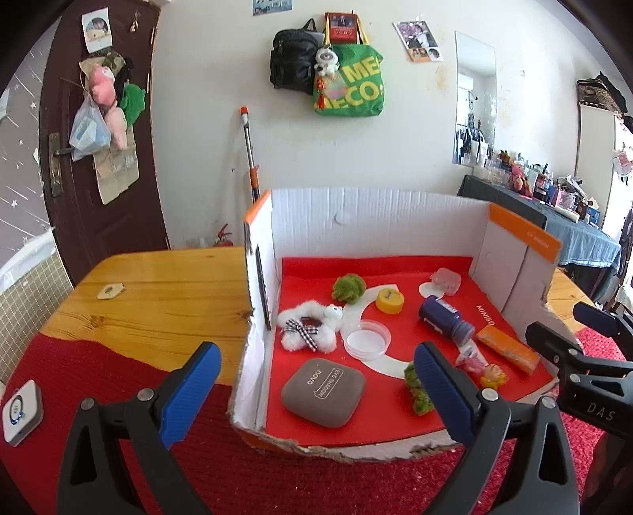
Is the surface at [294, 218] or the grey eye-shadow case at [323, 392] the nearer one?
grey eye-shadow case at [323, 392]

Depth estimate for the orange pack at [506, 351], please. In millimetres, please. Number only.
165

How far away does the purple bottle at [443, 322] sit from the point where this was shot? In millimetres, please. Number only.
193

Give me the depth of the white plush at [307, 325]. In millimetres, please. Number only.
203

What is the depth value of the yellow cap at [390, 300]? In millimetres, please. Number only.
227

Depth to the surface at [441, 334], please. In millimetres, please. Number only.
200

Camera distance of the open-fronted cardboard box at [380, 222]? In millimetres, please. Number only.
241

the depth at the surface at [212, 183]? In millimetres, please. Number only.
1029

